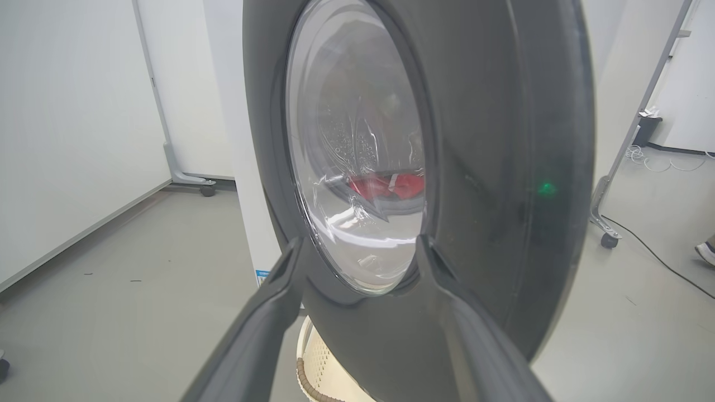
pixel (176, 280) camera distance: 21.7 inches
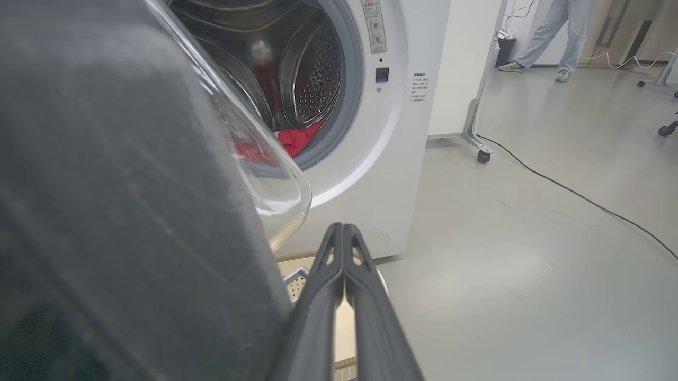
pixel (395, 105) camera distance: 13.7 inches
